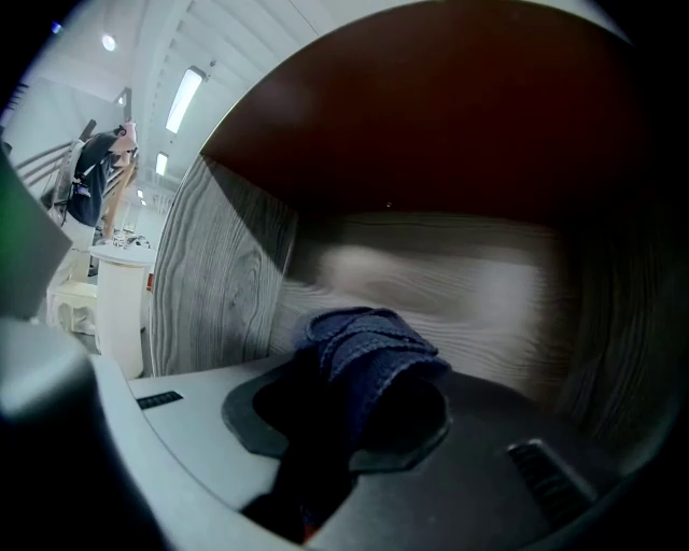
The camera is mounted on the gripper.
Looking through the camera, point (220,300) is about 5.4 in away.
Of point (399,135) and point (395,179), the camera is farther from point (395,179).
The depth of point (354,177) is 4.4 in.
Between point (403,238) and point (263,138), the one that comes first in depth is point (263,138).
